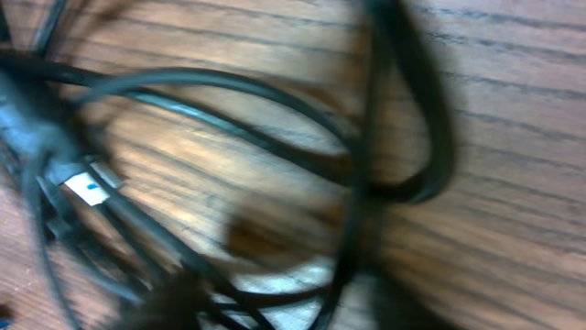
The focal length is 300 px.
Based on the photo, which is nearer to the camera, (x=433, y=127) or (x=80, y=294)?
(x=433, y=127)

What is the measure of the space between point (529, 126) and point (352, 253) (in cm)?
6.2

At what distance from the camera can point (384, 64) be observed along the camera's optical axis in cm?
8.4

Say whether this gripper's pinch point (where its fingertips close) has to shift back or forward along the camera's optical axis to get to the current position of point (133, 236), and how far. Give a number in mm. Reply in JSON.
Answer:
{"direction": "forward", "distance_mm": 19}

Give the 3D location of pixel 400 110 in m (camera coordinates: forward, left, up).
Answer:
(0.085, -0.032, 0.015)

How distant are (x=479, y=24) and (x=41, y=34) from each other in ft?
0.464

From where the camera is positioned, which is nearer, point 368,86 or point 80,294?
point 368,86

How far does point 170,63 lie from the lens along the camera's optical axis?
0.319 feet

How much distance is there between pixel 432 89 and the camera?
3.24 inches

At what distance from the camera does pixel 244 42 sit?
9.1cm

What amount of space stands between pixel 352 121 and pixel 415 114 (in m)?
0.018

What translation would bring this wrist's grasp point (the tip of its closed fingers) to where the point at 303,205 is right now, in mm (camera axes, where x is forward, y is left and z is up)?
(3, -5, 21)

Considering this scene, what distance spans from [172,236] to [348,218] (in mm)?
65

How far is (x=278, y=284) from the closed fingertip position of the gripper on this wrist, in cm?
1.5

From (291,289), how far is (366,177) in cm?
4.9

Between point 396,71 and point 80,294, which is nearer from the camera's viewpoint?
point 396,71

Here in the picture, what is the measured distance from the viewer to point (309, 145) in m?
0.093

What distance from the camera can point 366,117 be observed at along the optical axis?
0.288 ft

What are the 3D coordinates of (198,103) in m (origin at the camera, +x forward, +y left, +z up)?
(0.098, 0.030, 0.020)

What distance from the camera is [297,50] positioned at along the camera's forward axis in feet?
0.289

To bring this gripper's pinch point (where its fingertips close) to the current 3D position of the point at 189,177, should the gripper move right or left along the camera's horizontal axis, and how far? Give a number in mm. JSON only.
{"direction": "left", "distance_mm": 35}

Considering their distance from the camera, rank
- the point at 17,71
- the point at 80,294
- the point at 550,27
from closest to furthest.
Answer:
the point at 550,27
the point at 17,71
the point at 80,294

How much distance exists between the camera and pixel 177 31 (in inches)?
3.72

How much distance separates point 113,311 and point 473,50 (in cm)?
16.3

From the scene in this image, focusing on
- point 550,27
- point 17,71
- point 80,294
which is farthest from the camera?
point 80,294

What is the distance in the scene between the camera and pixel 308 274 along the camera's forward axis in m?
0.103

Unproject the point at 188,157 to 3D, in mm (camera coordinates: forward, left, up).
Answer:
(103, 35, 2)
